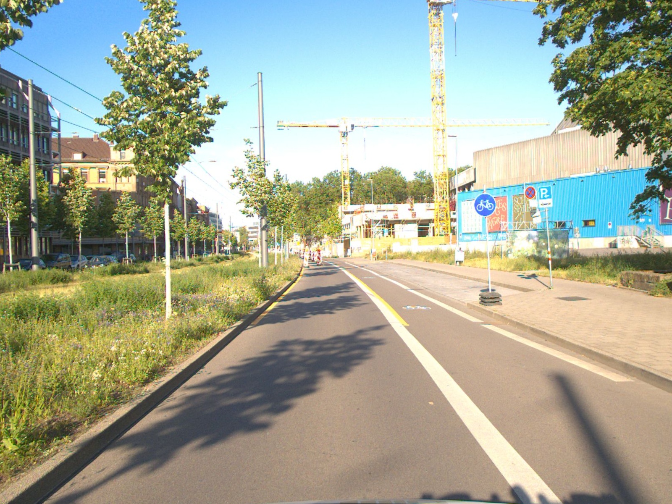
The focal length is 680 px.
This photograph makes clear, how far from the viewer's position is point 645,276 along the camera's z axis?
18.9 metres

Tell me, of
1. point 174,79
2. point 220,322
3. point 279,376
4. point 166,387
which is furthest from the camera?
point 174,79

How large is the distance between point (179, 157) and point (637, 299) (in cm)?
1099

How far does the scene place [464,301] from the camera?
775 inches

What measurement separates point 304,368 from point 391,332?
3.94 metres

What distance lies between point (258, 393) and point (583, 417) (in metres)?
3.24

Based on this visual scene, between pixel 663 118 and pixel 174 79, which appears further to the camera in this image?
pixel 663 118

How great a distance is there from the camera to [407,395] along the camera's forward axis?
280 inches

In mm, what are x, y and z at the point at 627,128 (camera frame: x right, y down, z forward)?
(8779, -3548, 20123)

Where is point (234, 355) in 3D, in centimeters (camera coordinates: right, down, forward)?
(-147, 143, 989)

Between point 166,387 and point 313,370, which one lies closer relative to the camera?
point 166,387

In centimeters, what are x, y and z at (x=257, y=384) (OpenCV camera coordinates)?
(-89, 142, 772)

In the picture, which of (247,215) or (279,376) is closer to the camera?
(279,376)

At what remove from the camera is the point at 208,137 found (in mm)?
14200

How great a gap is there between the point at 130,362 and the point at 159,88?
708 centimetres

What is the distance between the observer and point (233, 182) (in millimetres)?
31872

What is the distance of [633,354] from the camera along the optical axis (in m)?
8.94

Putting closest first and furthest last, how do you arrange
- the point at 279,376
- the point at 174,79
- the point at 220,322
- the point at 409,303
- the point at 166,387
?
the point at 166,387, the point at 279,376, the point at 220,322, the point at 174,79, the point at 409,303

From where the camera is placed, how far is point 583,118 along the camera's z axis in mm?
20163

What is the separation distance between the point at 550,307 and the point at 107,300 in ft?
31.9

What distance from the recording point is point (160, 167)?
13220 mm

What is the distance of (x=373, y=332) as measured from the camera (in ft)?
40.8

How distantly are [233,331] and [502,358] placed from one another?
477cm
